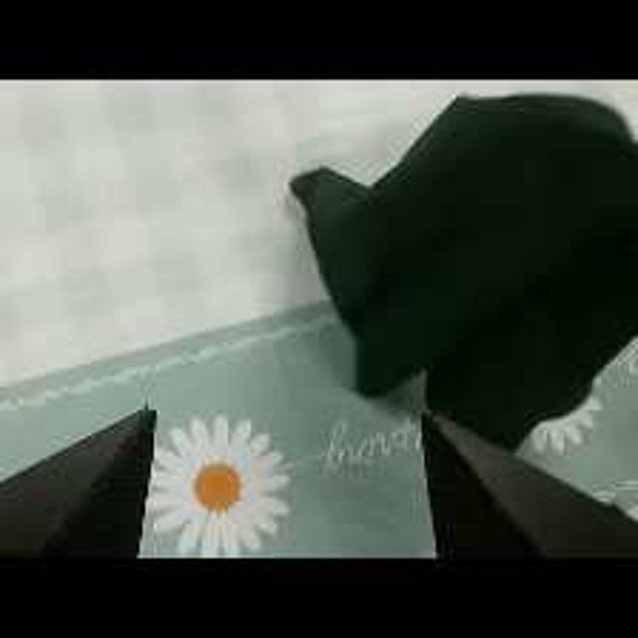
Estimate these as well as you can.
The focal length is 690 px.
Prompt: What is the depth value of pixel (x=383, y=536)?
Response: Around 58.2 cm.

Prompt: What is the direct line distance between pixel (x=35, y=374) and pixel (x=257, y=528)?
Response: Around 22.1 cm.

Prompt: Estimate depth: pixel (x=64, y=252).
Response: Around 58.1 cm.

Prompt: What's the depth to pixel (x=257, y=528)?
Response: Around 56.4 cm.

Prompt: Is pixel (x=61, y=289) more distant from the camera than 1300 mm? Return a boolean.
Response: False

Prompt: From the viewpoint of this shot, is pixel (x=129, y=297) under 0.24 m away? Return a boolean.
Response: False

